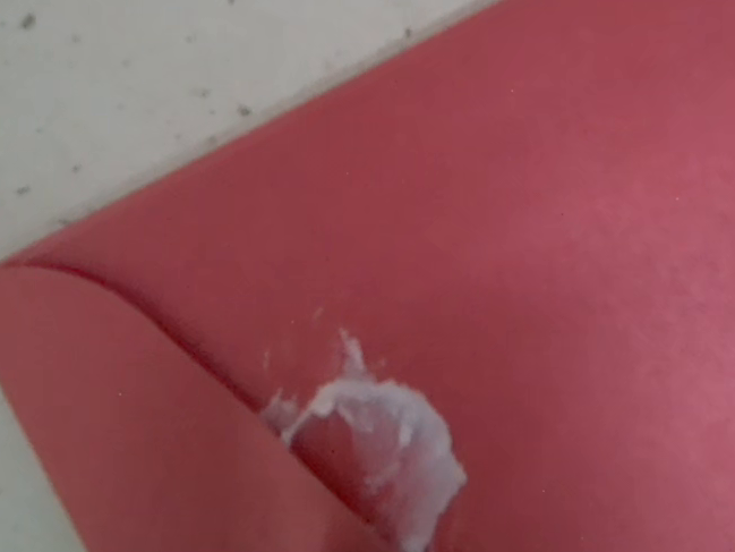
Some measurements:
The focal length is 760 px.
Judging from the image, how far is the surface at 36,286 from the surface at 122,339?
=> Roughly 0.012 m in a straight line.
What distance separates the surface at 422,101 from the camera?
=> Roughly 0.089 m from the viewpoint.
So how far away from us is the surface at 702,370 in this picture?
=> The surface at 702,370 sits about 0.093 m away.
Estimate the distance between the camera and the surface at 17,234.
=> I'd say 0.096 m.
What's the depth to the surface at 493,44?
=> 0.087 m from the camera.
